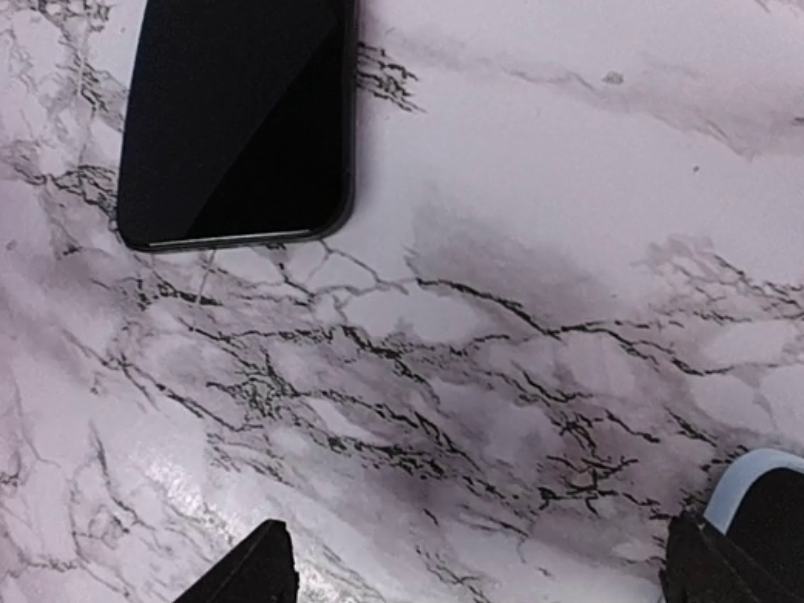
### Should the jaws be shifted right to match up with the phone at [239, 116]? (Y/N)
N

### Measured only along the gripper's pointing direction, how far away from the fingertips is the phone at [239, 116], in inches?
Approx. 2.9 in

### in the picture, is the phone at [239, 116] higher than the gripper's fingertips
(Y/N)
Y

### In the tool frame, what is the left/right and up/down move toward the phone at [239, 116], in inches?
2.5 in to the left; 2.8 in up

